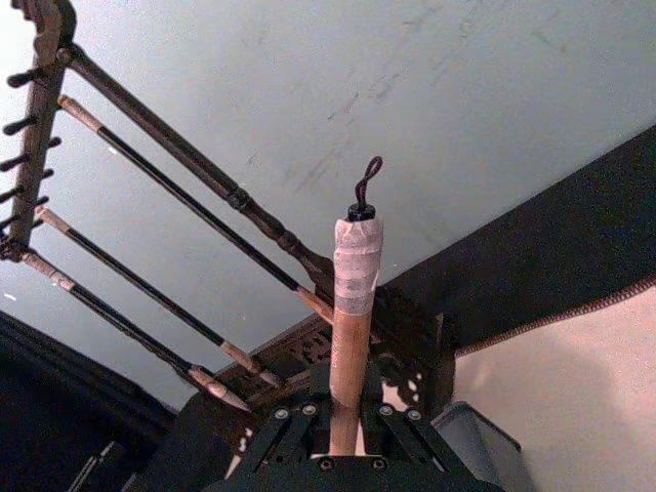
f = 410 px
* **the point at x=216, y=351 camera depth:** 0.767m
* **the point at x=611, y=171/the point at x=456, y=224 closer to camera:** the point at x=611, y=171
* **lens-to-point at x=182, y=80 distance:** 0.407m
